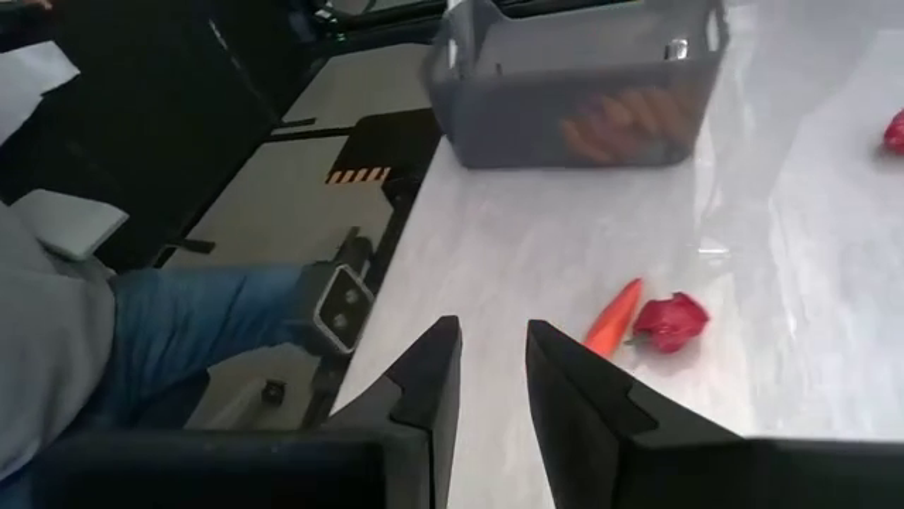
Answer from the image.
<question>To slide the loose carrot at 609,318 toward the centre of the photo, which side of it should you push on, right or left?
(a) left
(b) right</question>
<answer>b</answer>
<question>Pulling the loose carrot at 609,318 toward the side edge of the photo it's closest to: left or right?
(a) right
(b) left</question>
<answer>a</answer>
